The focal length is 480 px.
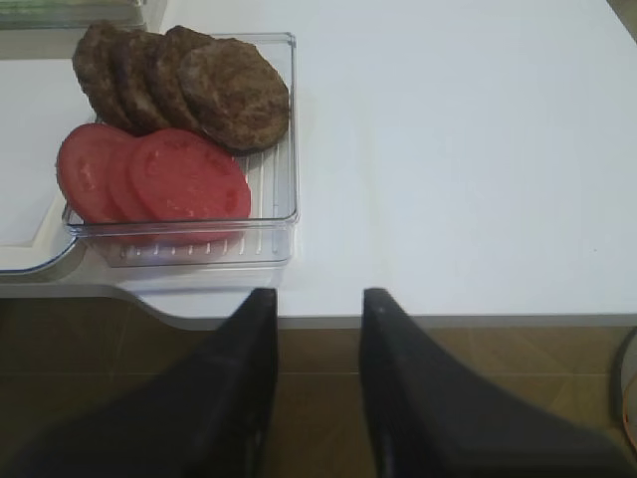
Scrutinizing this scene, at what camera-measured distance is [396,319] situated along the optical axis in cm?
10.0

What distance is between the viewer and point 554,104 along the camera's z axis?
0.415 metres

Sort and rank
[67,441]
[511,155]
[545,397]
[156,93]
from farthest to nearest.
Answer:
1. [545,397]
2. [511,155]
3. [156,93]
4. [67,441]

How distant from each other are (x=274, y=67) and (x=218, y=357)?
1.185 feet

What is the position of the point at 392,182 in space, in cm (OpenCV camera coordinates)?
(5.3, -3.1, 35.9)

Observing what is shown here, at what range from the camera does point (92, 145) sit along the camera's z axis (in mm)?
295

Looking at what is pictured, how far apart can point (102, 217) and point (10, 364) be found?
1.051m

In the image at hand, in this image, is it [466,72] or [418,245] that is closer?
[418,245]

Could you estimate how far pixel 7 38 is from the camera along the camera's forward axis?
440 mm

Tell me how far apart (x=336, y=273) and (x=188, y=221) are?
98mm

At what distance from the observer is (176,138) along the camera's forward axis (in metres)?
0.327

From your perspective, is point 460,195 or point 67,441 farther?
point 460,195

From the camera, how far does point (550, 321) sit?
299mm

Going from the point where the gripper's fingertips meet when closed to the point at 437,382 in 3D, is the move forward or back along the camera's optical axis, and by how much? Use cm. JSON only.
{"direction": "back", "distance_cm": 4.8}

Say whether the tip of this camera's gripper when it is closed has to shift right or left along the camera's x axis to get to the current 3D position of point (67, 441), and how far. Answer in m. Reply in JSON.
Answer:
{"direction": "left", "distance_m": 0.028}

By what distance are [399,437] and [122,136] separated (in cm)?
29.6

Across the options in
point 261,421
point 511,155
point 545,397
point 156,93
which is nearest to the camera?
point 261,421

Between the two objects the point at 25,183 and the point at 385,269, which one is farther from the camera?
the point at 25,183

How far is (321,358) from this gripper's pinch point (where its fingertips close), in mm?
1071

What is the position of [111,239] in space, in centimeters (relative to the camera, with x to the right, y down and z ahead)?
(-12.2, 0.9, 28.4)

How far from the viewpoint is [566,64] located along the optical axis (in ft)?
1.473

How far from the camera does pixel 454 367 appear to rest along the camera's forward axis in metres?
0.080

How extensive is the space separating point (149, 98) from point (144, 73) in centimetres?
1.9

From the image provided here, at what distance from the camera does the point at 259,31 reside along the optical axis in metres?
0.474

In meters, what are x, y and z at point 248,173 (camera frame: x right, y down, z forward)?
(-0.054, -0.037, 0.361)

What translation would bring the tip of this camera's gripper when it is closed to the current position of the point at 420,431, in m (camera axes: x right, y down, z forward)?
(0.013, 0.001, -0.062)

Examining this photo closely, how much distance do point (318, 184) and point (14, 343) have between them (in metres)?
1.090
